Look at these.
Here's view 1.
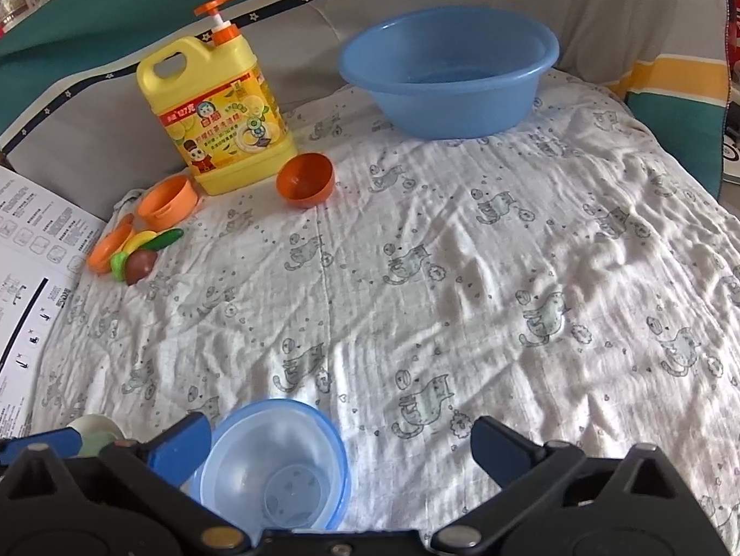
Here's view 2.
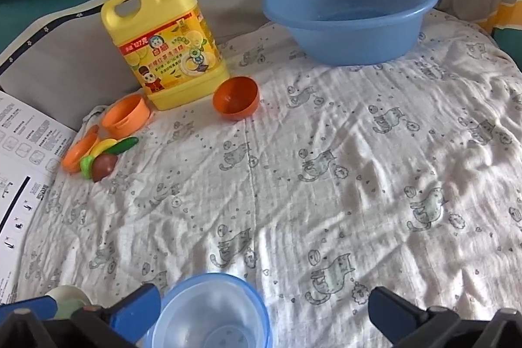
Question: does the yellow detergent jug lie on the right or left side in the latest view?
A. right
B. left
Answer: B.

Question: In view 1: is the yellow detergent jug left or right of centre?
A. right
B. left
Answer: B.

